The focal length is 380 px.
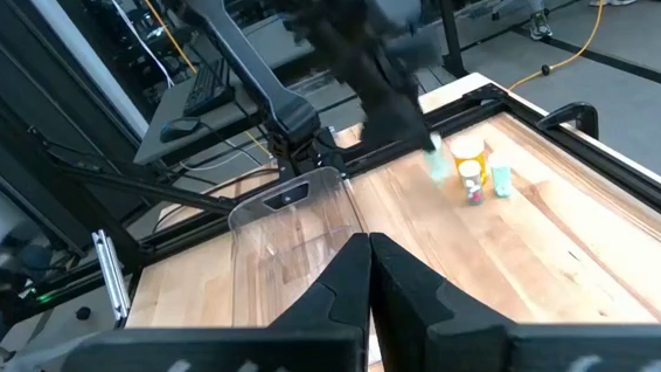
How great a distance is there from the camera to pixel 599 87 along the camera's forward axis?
1.943 metres

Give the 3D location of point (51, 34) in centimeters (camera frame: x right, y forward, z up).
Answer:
(-206.9, 279.5, 112.4)

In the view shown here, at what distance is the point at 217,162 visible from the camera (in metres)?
2.653

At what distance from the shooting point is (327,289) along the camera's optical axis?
0.071 m

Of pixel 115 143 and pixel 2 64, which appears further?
pixel 115 143

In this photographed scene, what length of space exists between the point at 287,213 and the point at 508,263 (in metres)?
0.313

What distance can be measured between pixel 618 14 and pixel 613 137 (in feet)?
4.646

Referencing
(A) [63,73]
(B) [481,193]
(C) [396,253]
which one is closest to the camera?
(C) [396,253]

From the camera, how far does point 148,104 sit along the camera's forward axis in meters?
3.507

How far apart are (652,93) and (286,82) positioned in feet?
6.082

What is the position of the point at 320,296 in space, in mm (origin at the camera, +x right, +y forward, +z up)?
(-2, 67, -20)

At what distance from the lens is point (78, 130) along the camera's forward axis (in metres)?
2.806

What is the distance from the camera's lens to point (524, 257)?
43.4cm

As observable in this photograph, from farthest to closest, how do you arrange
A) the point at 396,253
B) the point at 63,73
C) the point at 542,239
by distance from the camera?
the point at 63,73 → the point at 542,239 → the point at 396,253

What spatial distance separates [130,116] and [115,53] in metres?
0.598

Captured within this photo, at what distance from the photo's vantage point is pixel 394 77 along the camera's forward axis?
43.8 cm

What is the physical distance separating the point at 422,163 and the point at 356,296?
597 millimetres

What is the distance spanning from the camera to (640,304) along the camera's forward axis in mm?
350

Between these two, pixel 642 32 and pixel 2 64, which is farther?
pixel 2 64

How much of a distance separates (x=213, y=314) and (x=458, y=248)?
0.358 metres

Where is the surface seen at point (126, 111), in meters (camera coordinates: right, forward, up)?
(-1.751, 3.248, 0.639)

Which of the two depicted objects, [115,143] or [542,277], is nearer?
[542,277]

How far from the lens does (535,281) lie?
0.407 meters
